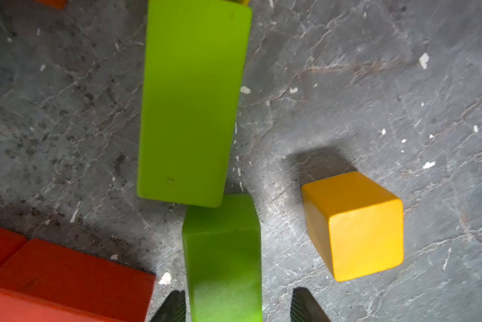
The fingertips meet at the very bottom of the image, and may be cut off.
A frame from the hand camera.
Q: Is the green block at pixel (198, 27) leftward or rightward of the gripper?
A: left
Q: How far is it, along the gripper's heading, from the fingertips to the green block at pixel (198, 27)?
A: 1.7 centimeters
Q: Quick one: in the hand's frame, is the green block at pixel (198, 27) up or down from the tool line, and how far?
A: up: 8.9 centimeters
